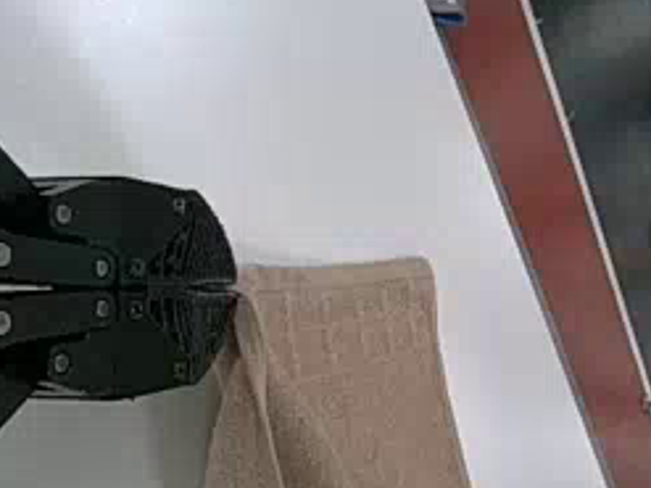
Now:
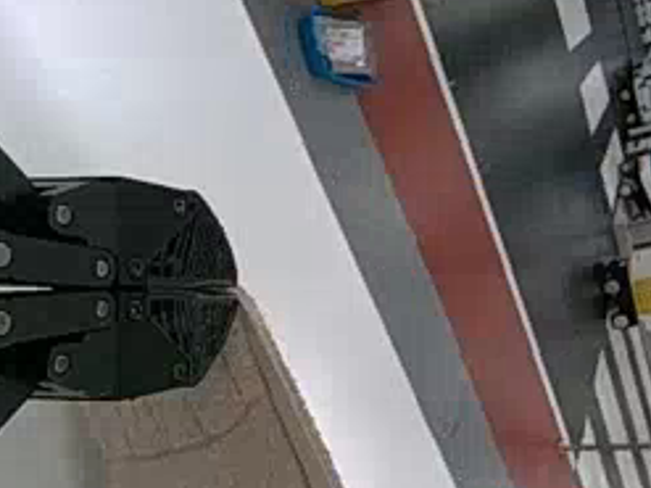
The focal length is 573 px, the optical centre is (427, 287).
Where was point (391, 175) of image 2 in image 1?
[479, 119]
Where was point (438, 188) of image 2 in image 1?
[525, 133]
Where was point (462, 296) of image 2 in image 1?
[548, 245]
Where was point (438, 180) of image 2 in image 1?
[525, 125]
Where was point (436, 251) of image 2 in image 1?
[523, 199]
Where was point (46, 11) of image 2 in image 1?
out of view
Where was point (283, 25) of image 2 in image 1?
out of view
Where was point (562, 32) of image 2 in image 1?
out of view
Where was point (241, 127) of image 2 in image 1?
[391, 41]
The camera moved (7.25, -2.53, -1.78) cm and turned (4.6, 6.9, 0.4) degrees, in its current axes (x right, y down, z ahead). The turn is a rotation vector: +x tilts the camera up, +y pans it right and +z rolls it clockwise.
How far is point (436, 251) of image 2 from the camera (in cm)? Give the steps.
Same point in image 1: (523, 199)
Lens distortion: small
Corrected for the turn = (523, 199) rotated by (-4.6, -6.9, -0.4) degrees = (452, 246)
Parallax in x = 452 - 436 = 16 px
Pixels from centre = 452 - 427 = 25 px
Depth = (focal length * move right - pixels from centre * move ahead) / parallax = (573 * 7.25 - 25 * (-1.78)) / 16 = (4154.25 - (-44.5)) / 16 = 4198.75 / 16 = 262.4 cm
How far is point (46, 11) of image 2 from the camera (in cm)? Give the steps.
Same point in image 1: out of view, so can't triangulate
Depth ≈ 35.4 cm
